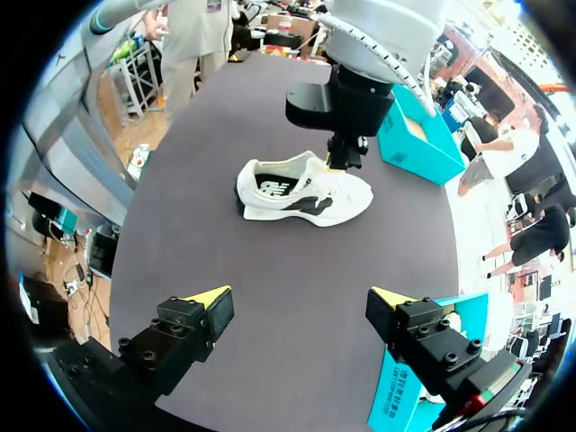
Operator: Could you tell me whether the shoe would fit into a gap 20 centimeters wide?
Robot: yes
